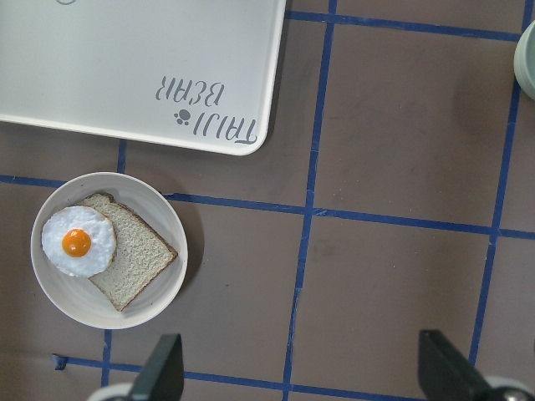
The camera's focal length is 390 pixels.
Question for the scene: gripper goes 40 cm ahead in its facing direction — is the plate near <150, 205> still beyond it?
Nope

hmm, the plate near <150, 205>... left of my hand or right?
Left

